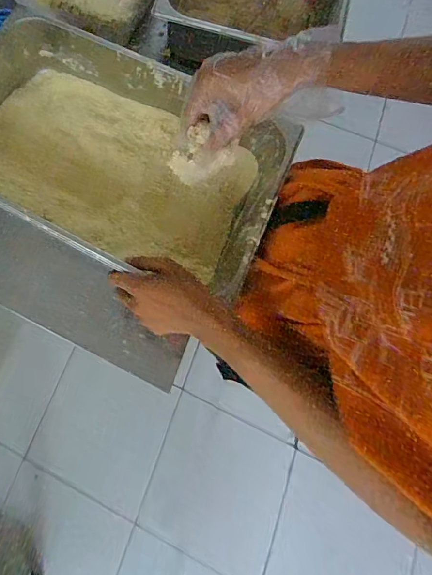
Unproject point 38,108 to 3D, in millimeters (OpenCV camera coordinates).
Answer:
(-332, -331, 625)

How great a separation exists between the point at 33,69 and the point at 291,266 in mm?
593

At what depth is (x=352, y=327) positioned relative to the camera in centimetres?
40.2

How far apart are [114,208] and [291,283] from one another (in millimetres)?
297

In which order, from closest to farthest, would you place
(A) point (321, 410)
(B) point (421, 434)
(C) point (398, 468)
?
(B) point (421, 434) < (C) point (398, 468) < (A) point (321, 410)

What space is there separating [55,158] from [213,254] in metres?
0.32

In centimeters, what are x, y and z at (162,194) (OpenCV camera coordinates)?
(-9.1, -16.2, 65.9)

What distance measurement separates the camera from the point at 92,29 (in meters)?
0.64

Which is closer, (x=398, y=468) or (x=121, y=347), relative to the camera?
(x=398, y=468)

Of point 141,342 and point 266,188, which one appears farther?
point 141,342

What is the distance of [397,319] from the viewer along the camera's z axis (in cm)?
35.2

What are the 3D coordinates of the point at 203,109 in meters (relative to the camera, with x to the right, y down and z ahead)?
(-0.010, -0.185, 0.379)

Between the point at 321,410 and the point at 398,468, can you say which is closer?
the point at 398,468

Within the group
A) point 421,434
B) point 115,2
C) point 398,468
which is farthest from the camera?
point 115,2

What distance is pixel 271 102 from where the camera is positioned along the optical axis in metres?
0.36

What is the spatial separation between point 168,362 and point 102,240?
8.87 inches

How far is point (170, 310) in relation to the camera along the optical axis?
19.86 inches

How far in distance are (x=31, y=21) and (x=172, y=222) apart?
1.406 feet

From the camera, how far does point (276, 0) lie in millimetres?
733

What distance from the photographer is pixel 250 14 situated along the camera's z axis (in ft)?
2.46

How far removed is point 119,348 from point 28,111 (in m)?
0.46

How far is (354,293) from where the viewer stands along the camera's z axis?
0.40 metres

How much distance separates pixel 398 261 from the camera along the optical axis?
13.84 inches
